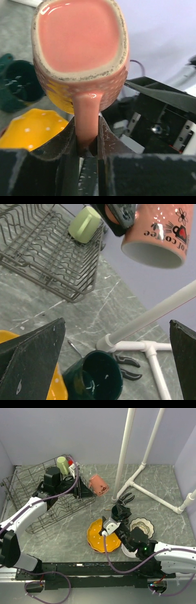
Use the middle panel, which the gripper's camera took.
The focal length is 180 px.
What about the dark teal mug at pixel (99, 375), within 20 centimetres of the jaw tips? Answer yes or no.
No.
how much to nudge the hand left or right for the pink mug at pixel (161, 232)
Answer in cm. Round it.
4 centimetres to the right.
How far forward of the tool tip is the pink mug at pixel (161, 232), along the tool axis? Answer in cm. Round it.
7 centimetres.
